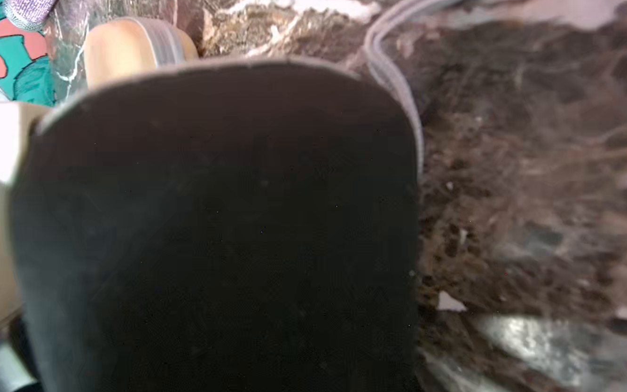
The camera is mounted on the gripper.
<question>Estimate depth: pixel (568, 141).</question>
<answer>It's about 7.9 centimeters away.</answer>
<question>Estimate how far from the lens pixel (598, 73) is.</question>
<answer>About 7.4 centimeters from the camera.</answer>
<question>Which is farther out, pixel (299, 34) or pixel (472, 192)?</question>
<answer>Pixel (299, 34), by depth.</answer>
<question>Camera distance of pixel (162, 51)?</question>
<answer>Roughly 14.9 centimeters.</answer>
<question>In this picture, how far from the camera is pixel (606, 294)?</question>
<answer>8.1 centimeters from the camera.</answer>
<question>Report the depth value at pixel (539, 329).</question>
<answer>Roughly 9.2 centimeters from the viewpoint.</answer>
